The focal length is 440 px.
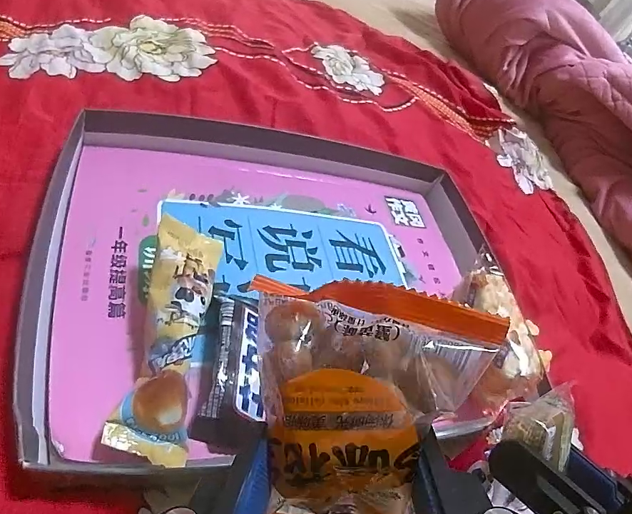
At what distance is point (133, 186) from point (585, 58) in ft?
2.613

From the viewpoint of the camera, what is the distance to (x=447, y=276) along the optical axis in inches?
12.98

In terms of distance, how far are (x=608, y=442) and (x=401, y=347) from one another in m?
0.311

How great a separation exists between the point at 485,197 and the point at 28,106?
1.414 feet

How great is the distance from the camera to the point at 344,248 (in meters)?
0.304

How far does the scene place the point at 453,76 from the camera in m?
0.556

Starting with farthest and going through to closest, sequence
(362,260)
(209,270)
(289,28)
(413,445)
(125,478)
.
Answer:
(289,28)
(362,260)
(209,270)
(125,478)
(413,445)

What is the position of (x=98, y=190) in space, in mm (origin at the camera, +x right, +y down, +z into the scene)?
(-136, -45, 251)

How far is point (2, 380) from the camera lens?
160 mm

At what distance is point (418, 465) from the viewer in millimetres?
96

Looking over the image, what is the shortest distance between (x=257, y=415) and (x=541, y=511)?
127 millimetres

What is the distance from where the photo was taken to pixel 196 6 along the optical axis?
17.76 inches

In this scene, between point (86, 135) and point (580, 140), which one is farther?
point (580, 140)

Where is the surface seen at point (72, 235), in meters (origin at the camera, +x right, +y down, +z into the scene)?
(-0.138, -0.016, 0.223)

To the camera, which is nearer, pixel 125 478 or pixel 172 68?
pixel 125 478

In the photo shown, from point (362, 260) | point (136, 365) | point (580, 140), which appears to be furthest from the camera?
point (580, 140)

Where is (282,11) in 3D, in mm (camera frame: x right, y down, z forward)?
(-49, -331, 525)

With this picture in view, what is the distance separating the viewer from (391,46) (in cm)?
55.2

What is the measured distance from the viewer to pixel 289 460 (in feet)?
0.337

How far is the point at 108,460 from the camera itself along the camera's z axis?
0.154 metres

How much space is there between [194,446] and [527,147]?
22.24 inches

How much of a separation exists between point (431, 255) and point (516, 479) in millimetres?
218

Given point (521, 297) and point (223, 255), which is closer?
point (223, 255)
